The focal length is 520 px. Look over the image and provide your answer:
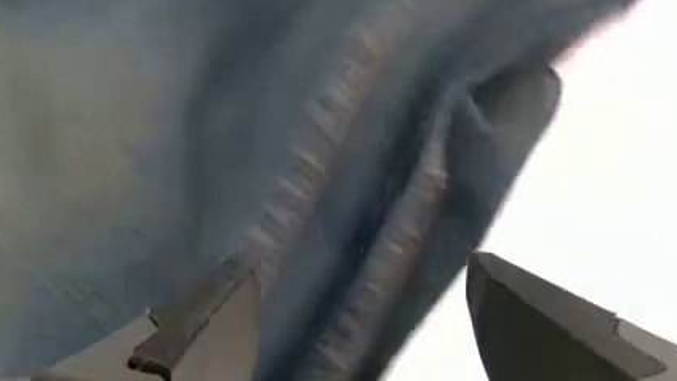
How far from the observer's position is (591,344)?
6.8 centimetres

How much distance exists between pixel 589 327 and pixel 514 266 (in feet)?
0.081

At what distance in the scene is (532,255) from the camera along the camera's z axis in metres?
0.251

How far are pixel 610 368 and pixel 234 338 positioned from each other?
5.3 cm

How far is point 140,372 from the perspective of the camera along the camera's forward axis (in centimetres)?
5.9

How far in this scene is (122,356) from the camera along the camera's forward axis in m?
0.062

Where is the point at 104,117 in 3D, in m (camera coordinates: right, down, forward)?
(-0.095, -0.030, 0.206)

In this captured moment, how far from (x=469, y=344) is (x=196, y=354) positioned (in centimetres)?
18.1

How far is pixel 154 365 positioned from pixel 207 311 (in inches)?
0.61

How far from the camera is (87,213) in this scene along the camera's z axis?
194mm

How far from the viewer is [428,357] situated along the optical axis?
219 mm

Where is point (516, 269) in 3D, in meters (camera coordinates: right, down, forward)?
(0.032, 0.014, 0.096)

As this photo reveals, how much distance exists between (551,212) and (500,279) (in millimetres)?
191

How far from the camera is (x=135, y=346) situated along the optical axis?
6.4 cm

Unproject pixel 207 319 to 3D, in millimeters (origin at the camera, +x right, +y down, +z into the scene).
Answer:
(-18, 18, 72)

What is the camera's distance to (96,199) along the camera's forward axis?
19.6 cm

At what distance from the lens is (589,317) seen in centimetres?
7.6
